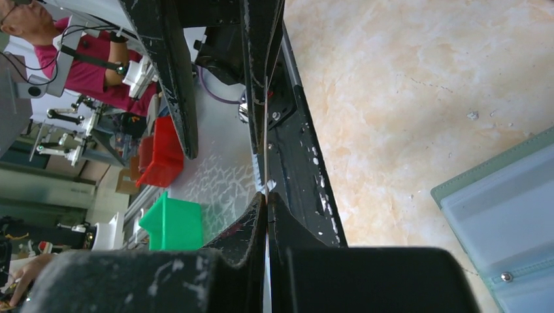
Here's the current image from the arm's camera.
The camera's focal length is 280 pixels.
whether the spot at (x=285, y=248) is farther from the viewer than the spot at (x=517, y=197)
no
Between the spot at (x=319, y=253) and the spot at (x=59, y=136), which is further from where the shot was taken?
the spot at (x=59, y=136)
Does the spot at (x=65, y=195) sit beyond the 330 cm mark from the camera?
yes
